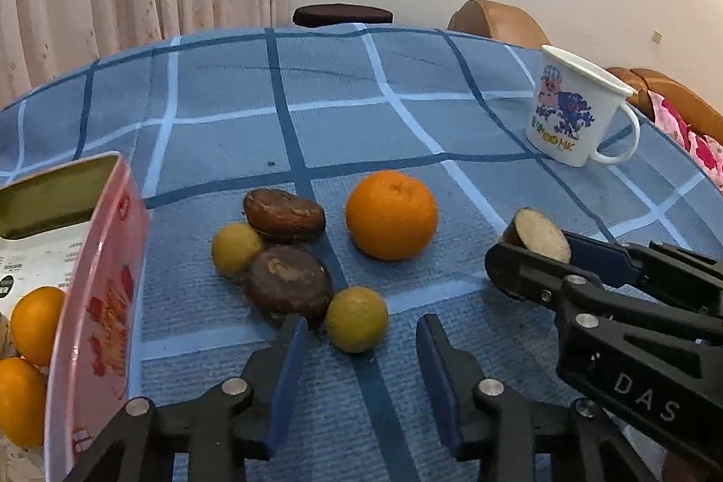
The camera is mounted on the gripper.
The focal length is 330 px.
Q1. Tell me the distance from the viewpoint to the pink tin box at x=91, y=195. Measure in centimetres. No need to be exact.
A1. 16

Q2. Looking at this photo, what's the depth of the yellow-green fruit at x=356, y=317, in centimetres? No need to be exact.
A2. 12

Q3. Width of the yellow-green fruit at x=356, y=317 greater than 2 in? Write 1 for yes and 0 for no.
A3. 0

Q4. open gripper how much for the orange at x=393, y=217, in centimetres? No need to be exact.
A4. 4

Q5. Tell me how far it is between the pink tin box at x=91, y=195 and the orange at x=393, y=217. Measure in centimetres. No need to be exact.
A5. 18

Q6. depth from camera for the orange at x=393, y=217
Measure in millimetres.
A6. 152

